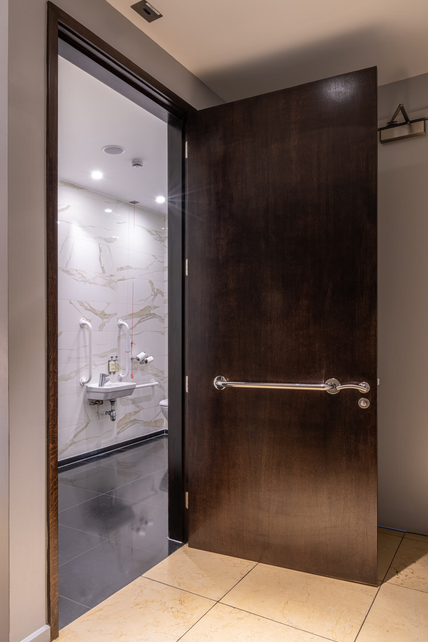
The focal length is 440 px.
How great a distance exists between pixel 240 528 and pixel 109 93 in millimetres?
2646

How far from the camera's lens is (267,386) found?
221 centimetres

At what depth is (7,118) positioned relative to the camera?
1.53m

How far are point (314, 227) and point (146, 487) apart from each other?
7.93 ft

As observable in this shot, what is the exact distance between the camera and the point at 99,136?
3346 millimetres

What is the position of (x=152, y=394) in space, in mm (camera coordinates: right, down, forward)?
(-753, 896, 5398)

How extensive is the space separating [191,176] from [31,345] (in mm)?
1333

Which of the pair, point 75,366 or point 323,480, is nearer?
point 323,480

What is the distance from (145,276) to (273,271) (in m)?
3.30

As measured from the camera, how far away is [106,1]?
1928 mm

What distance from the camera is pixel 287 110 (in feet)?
7.24

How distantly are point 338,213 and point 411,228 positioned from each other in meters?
0.71

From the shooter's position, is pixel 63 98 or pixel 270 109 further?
pixel 63 98

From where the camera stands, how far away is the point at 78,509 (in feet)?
9.94

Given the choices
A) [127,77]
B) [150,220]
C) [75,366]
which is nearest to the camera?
[127,77]

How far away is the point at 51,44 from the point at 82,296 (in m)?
2.99

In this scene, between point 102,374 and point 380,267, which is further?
point 102,374

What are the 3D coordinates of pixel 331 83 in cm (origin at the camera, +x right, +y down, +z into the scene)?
(56, -114, 213)

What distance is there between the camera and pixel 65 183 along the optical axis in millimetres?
4297

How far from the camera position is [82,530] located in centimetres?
268

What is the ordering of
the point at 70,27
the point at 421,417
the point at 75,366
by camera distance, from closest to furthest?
the point at 70,27
the point at 421,417
the point at 75,366

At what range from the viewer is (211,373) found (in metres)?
2.37

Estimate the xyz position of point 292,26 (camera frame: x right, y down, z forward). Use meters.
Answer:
(0.38, -1.43, 2.14)
